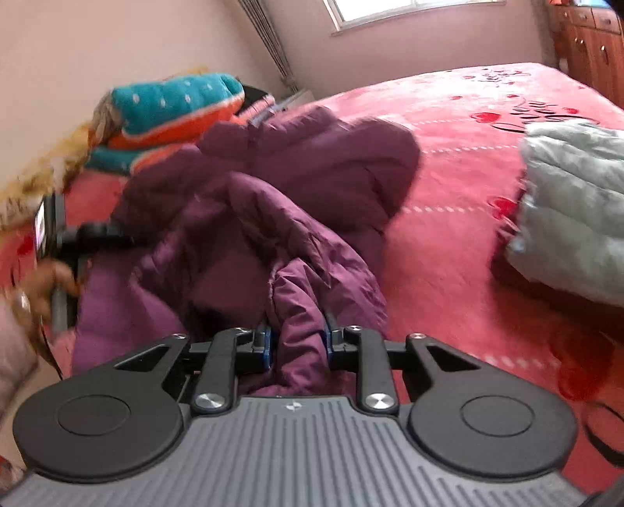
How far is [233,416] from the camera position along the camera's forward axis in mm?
56

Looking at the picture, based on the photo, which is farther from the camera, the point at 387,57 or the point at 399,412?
the point at 387,57

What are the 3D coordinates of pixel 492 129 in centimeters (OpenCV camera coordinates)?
(32.7, -24.6, 42.1)

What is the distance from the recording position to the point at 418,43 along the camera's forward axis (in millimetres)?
1479

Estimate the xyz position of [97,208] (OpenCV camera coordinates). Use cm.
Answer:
(-57.4, -14.2, 59.3)

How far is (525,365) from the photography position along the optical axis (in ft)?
0.558

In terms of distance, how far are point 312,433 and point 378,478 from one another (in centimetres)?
1.7

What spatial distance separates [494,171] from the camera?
0.340 m

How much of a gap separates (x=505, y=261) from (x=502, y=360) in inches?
3.70

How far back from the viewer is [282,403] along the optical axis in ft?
0.204

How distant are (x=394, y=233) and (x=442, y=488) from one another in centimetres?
32.7

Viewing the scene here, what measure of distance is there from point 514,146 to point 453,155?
0.111 meters

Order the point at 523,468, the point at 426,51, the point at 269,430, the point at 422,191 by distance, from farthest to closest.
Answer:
the point at 426,51 > the point at 422,191 > the point at 269,430 > the point at 523,468

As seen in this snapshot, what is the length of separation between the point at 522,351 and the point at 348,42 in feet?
7.297

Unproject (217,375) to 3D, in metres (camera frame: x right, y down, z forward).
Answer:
(-0.026, 0.030, 0.069)

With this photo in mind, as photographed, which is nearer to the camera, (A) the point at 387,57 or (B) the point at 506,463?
(B) the point at 506,463

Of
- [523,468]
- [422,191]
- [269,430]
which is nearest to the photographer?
[523,468]

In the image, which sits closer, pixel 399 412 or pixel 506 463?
pixel 506 463

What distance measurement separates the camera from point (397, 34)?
4.874 ft

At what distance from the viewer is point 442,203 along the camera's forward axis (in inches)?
13.48

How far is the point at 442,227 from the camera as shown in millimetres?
315

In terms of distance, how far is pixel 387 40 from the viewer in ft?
5.082
